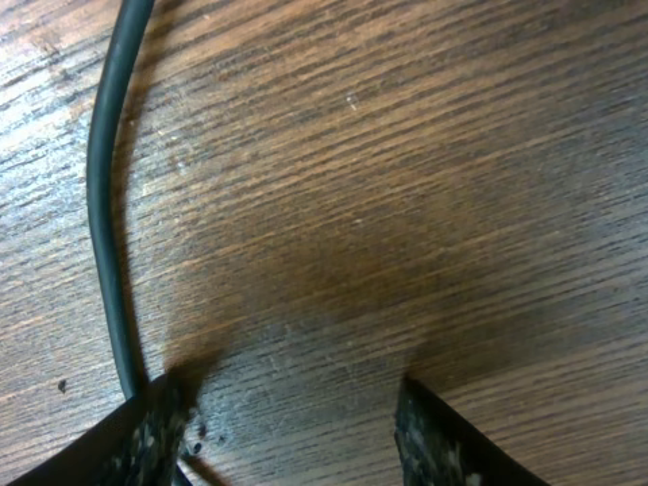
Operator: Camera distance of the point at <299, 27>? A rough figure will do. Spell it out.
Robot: seven centimetres
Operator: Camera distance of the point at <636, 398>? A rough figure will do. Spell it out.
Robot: ten centimetres
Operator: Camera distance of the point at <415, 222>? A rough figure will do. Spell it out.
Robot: eight centimetres
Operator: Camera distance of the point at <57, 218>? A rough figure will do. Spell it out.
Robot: eight centimetres
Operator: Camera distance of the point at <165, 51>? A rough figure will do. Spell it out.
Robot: seven centimetres
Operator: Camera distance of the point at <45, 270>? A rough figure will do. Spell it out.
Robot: eight centimetres
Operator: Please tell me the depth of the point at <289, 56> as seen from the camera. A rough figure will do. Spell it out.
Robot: seven centimetres
